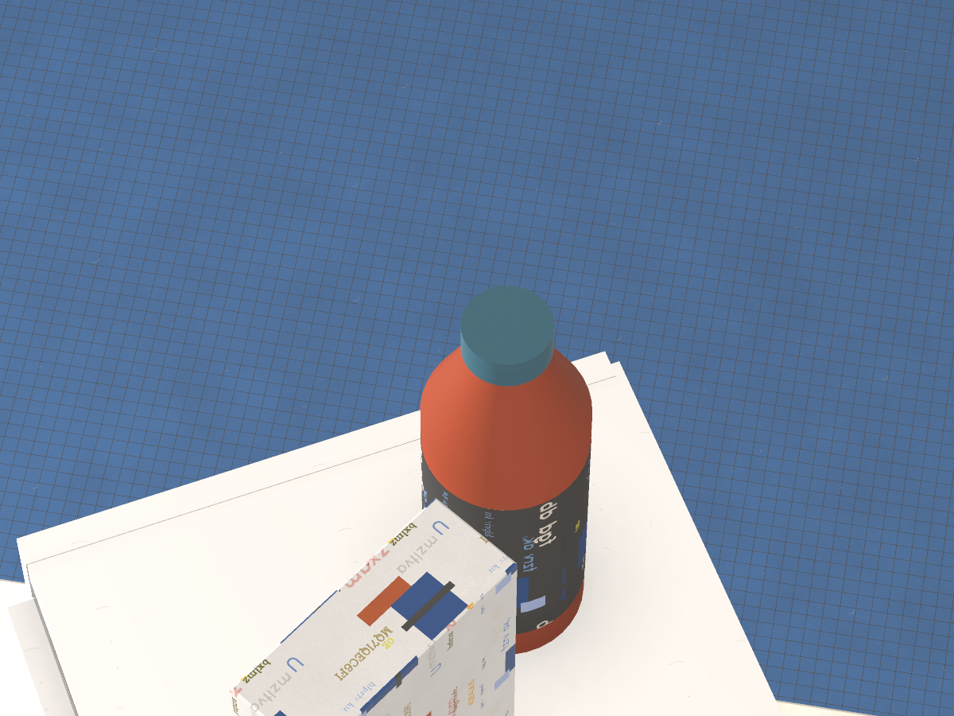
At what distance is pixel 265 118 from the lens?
3.282 m

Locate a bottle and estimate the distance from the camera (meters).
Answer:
[514, 452], 1.289 meters

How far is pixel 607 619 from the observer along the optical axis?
55.33 inches

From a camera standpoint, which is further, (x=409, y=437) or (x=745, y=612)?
(x=745, y=612)

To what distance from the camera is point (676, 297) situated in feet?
10.465

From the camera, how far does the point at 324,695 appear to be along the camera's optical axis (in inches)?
47.03

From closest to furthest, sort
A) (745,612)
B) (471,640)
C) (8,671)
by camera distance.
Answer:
(471,640) → (8,671) → (745,612)

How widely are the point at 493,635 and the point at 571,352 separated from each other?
1923 mm

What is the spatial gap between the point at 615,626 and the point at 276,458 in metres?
0.140

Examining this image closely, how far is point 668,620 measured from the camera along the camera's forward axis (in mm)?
1405

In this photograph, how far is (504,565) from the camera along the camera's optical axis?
3.997 feet

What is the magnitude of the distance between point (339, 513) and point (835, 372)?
175.7cm

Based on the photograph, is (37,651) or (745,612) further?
(745,612)

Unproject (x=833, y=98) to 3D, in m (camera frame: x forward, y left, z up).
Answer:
(3.294, -0.296, 0.215)

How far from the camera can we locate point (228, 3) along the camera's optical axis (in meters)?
3.344

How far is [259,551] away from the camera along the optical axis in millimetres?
1420

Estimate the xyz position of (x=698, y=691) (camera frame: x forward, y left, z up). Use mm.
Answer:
(1390, -78, -117)

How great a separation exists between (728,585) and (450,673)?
6.007 ft
